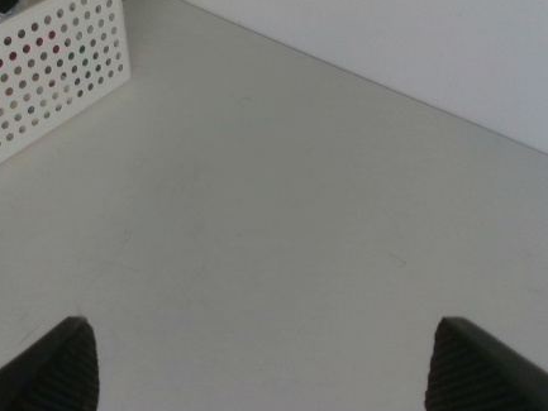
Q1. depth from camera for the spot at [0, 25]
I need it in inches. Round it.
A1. approximately 19 inches

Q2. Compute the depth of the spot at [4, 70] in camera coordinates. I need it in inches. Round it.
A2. approximately 21 inches

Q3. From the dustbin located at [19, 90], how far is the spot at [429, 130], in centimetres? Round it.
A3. approximately 43 centimetres

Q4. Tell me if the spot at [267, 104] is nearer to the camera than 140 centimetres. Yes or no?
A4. yes

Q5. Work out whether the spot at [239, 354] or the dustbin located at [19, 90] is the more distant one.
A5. the dustbin located at [19, 90]

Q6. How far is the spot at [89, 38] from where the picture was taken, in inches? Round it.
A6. approximately 24 inches

